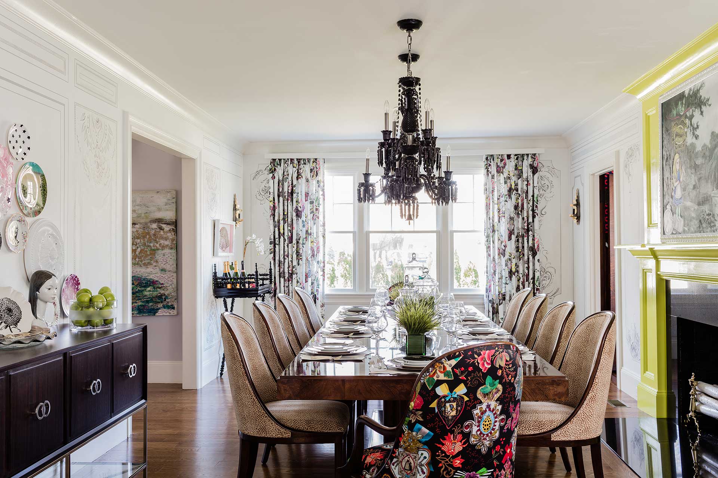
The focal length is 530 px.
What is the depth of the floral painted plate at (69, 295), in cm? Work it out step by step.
Opposite edges: (78, 276), (64, 313)
Physical span ≈ 22.9 cm
Span in the image = √((78 - 64)² + (313 - 276)²) = 40 px
Depth = focal length · physical span / span in the image = 530 · 22.9 / 40 = 303.4 cm
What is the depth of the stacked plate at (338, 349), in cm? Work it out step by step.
Opposite edges: (302, 349), (366, 348)
Physical span ≈ 33.6 cm
Span in the image = √((366 - 302)² + (349 - 348)²) = 64 px
Depth = focal length · physical span / span in the image = 530 · 33.6 / 64 = 278.2 cm
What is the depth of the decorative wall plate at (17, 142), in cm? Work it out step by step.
Opposite edges: (19, 123), (19, 161)
Physical span ≈ 19.2 cm
Span in the image = 161 - 123 = 38 px
Depth = focal length · physical span / span in the image = 530 · 19.2 / 38 = 267.8 cm
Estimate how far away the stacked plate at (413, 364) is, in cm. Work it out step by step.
Opposite edges: (385, 361), (431, 361)
Physical span ≈ 21.4 cm
Span in the image = 431 - 385 = 46 px
Depth = focal length · physical span / span in the image = 530 · 21.4 / 46 = 246.6 cm
